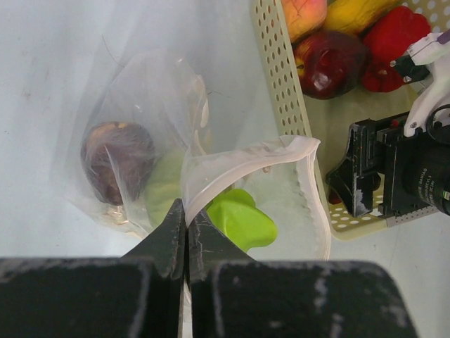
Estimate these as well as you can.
Would cropping away the right half of this picture keep the dark red apple at pixel column 331, row 53 in view?
no

If every pixel's x is replaced by image width minus x, does the red pepper at pixel column 403, row 26 then sit to the left or right of the small dark red wrinkled fruit at pixel column 118, row 147?
left

Reading this image like a line of English text, which would you reach first, the small dark red wrinkled fruit at pixel column 118, row 147 or the dark red apple at pixel column 331, row 53?
the small dark red wrinkled fruit

